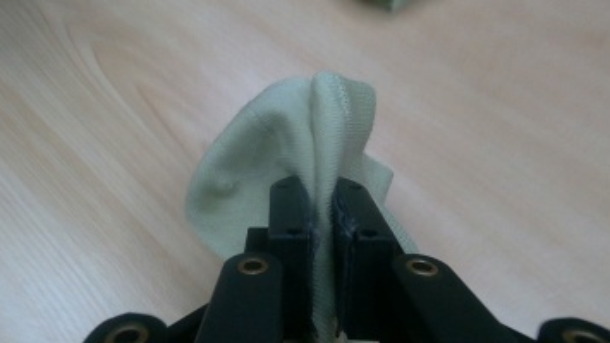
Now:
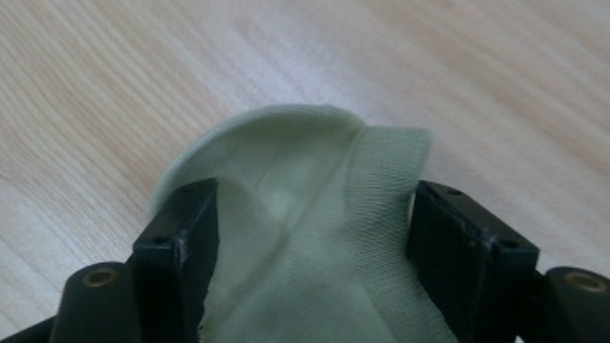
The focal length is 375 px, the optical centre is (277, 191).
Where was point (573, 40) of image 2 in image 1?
out of view
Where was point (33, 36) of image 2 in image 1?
out of view
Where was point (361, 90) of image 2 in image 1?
out of view
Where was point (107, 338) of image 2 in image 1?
on the gripper
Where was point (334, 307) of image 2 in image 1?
out of view
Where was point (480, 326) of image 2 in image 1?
on the gripper
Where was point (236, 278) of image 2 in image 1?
out of view
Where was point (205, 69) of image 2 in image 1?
out of view
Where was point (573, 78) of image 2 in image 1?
out of view
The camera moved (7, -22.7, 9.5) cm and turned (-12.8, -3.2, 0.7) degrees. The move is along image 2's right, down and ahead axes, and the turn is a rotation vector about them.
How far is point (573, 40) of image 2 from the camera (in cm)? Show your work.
Same point in image 1: out of view, so can't triangulate
Estimated depth ≈ 13.0 cm
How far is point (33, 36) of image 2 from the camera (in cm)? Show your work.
Same point in image 1: out of view, so can't triangulate
Estimated depth ≈ 12.9 cm
